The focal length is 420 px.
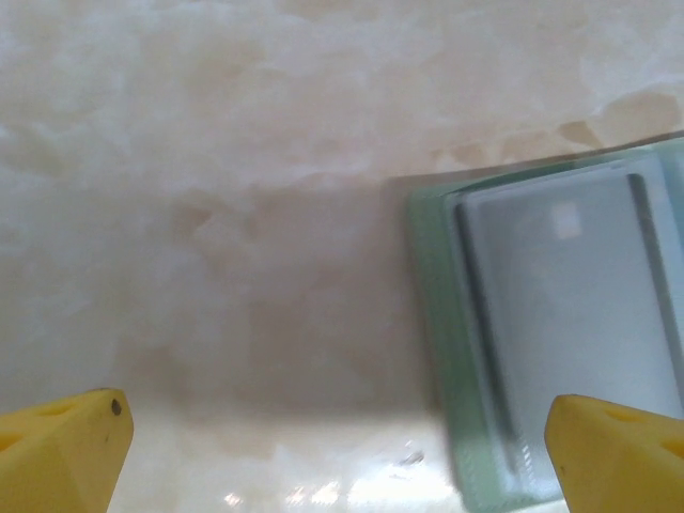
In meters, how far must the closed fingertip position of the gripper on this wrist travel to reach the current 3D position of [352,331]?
0.05

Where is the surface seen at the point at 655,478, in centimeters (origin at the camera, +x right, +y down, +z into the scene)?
(4.9, 3.3, 6.4)

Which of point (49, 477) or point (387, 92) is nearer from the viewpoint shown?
point (49, 477)

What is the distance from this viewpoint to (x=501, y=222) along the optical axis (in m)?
0.13

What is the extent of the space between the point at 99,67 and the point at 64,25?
0.02m

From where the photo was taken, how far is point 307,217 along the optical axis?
0.14m

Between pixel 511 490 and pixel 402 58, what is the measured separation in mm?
145

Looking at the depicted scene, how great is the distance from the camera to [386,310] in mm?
140

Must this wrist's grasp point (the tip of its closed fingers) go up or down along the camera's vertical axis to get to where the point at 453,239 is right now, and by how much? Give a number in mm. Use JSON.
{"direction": "up", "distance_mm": 41}

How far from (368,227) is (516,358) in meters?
0.06

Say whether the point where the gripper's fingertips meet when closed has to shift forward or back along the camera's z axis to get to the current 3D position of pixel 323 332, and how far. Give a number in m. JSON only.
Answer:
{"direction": "forward", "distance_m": 0.047}

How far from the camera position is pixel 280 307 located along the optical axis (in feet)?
0.47

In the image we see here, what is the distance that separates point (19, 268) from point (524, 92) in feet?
0.61

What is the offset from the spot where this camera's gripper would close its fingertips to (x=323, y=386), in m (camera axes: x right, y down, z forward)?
(-0.005, 0.008, 0.046)

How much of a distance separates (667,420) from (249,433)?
0.373 ft

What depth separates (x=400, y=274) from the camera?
0.14m

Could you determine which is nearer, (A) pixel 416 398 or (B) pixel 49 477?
(B) pixel 49 477

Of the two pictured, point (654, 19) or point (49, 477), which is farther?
point (654, 19)

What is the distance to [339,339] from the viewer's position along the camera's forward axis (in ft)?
0.46

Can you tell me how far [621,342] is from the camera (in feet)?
0.42

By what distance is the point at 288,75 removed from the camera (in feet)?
0.48

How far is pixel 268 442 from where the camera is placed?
140 mm

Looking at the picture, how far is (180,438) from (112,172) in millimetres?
95

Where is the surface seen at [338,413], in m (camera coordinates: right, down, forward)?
(0.001, 0.051, 0.139)

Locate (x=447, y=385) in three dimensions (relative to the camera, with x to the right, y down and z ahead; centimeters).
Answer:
(3.7, 4.1, 13.6)
